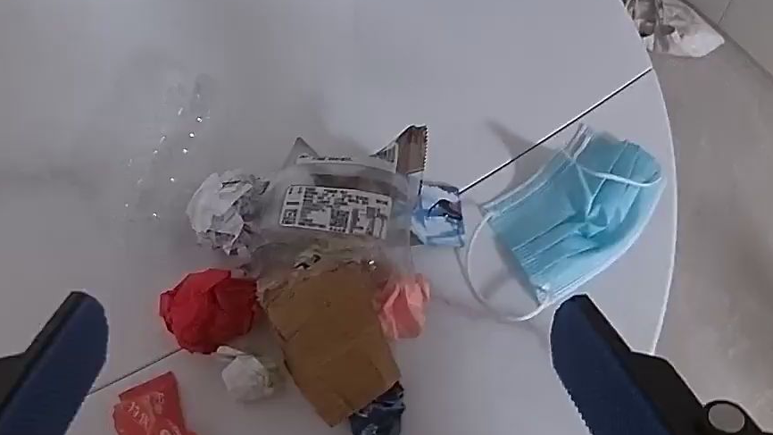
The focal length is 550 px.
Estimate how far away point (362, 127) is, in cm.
42.0
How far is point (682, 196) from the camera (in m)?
1.219
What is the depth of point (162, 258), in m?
0.358
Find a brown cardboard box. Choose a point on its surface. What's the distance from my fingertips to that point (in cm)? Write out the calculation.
Where the fingertips would meet: pixel (328, 298), depth ≈ 13.1 cm
Brown cardboard box: pixel (320, 313), depth ≈ 28.0 cm
Forward = object depth - fingertip depth = 28.0 - 13.1 = 14.9 cm
Right of the fingertips ≈ -0.4 cm
Down from the fingertips ≈ 4.8 cm
Total distance = √(forward² + right² + down²) = √(14.9² + (-0.4)² + 4.8²) = 15.7 cm
